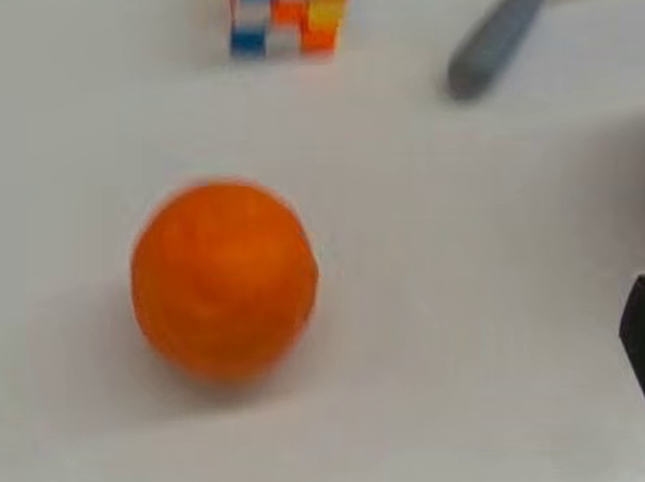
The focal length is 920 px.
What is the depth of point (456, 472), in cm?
37.7
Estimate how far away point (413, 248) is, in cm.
42.7
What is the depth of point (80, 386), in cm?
39.1
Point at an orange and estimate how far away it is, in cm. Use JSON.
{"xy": [224, 260], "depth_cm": 33.7}
